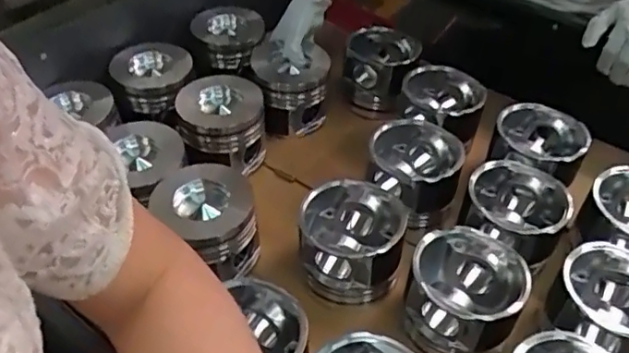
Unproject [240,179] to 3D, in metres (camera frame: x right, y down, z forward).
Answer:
(-0.086, 0.004, 0.682)

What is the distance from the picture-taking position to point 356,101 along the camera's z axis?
90.4 centimetres

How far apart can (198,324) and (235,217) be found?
0.314m

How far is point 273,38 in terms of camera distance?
0.888m

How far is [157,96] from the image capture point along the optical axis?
2.689 feet

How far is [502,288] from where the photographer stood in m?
0.607

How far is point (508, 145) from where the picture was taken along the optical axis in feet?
2.381

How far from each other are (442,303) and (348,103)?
0.441 metres

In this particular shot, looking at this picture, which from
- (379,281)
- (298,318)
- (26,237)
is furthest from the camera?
(379,281)

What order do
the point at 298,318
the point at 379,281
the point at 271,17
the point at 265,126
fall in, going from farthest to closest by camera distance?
the point at 271,17, the point at 265,126, the point at 379,281, the point at 298,318

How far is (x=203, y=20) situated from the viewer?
0.897 m

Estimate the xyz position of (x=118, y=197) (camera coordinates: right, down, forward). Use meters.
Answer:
(-0.105, 0.011, 0.316)

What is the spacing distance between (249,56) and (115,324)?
592mm

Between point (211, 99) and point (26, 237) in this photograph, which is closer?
point (26, 237)

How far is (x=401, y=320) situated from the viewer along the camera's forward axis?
61.6 cm

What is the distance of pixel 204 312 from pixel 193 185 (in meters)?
0.321

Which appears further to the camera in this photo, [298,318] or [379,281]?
[379,281]

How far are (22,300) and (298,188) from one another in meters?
0.532

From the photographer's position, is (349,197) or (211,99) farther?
(211,99)

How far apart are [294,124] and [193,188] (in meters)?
0.233

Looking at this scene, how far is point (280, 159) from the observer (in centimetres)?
89.7

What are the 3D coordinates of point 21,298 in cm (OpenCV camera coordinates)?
(-13.4, 5.6, 27.0)

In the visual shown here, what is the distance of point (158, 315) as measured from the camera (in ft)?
1.145
